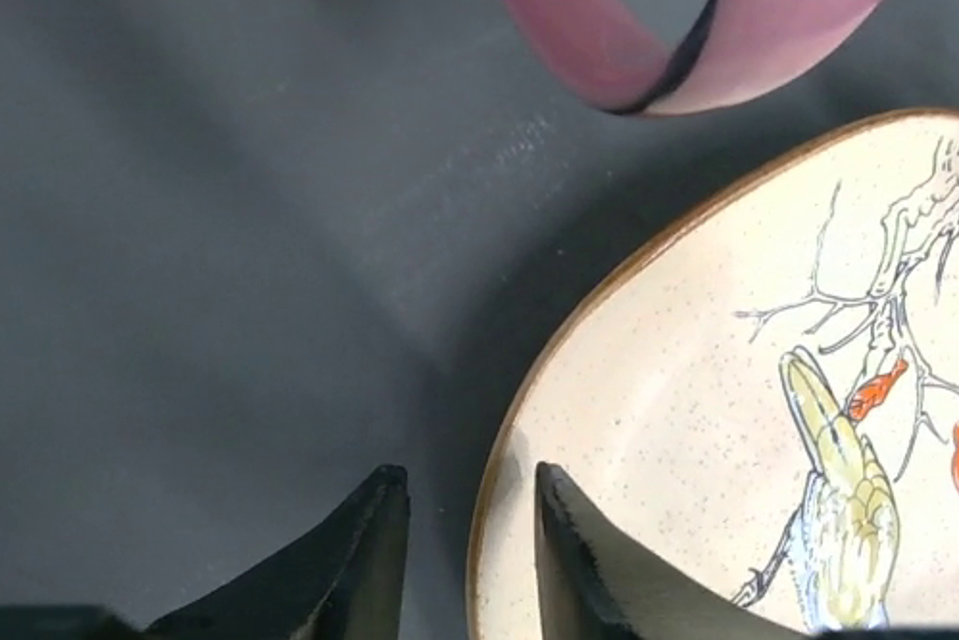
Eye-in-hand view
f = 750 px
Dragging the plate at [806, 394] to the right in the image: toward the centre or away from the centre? away from the centre
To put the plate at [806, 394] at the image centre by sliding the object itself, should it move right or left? left
